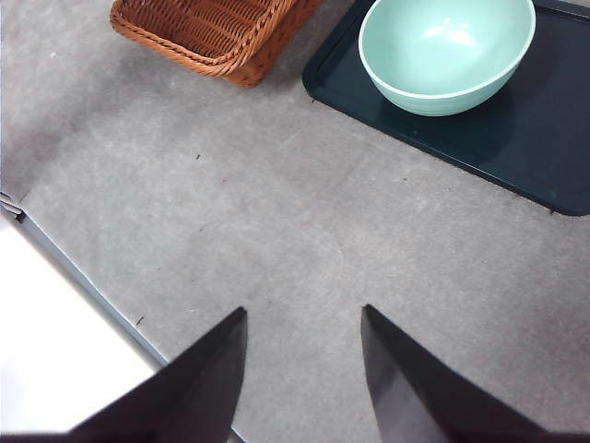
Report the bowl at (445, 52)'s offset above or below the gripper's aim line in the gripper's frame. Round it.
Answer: Move the gripper 8 cm up.
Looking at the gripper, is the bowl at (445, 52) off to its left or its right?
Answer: Right for the bowl at (445, 52).
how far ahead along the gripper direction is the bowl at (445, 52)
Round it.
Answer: The bowl at (445, 52): 27 cm.
